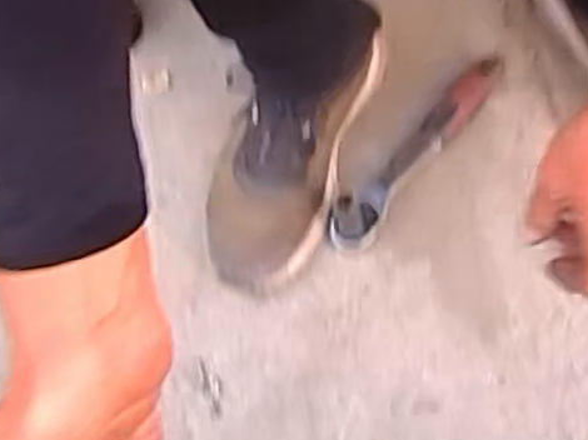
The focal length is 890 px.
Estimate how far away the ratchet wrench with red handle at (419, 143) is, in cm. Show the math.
Opposite edges: (491, 55), (332, 245)
True size ≈ 22.6 cm
Apparent size = √((491 - 332)² + (245 - 55)²) = 248 px
Depth = focal length × true size / apparent size = 890 × 22.6 / 248 = 81.1 cm
